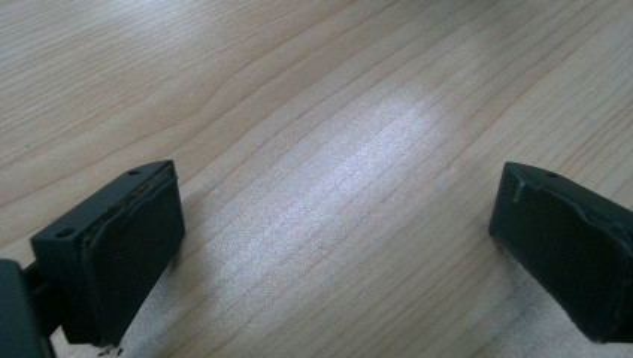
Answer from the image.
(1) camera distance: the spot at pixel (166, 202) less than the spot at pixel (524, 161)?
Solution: Yes
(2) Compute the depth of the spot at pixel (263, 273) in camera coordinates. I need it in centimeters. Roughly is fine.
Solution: Approximately 9 cm
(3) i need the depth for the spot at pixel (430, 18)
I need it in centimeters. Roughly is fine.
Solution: Approximately 13 cm
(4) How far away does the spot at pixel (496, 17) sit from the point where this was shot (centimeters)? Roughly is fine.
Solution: Approximately 14 cm
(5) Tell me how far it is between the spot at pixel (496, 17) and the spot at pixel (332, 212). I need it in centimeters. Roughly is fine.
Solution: Approximately 11 cm
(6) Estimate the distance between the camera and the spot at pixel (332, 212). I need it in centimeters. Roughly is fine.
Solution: Approximately 10 cm
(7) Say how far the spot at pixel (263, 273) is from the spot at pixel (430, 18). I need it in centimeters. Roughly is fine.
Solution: Approximately 12 cm
